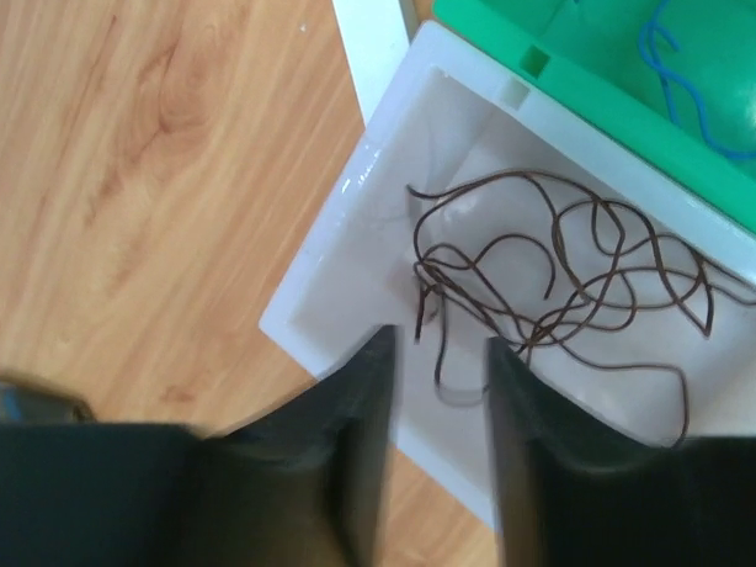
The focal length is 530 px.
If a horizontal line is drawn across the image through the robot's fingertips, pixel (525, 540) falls below it.
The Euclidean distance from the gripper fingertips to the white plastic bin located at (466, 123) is 9.5 cm.
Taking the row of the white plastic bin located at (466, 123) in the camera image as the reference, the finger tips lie below it.
